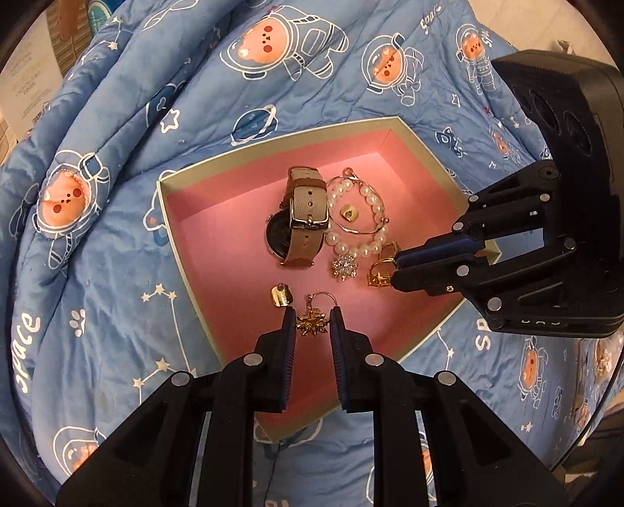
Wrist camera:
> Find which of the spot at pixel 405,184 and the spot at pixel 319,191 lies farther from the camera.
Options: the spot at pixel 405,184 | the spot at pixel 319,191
the spot at pixel 405,184
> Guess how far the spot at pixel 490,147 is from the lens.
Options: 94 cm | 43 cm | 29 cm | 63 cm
29 cm
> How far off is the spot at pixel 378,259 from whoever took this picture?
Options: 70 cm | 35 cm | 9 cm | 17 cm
17 cm
